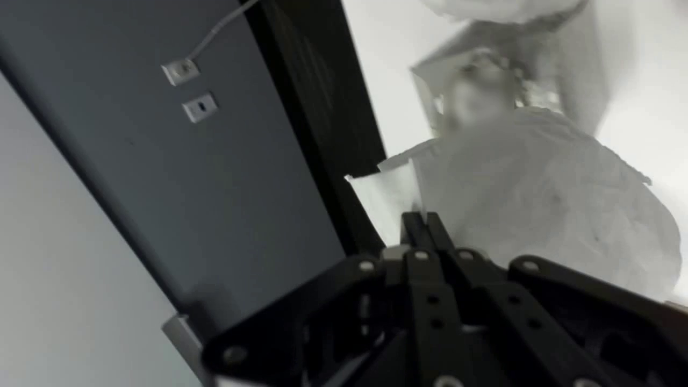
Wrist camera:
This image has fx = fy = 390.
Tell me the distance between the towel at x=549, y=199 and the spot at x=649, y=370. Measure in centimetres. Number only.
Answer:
8.7
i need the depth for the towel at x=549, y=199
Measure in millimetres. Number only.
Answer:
169
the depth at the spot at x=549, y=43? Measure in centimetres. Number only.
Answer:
26.1
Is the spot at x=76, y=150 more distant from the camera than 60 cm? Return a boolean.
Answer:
True
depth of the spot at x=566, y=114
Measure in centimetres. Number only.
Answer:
28.0
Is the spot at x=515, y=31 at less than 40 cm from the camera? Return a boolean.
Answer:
True
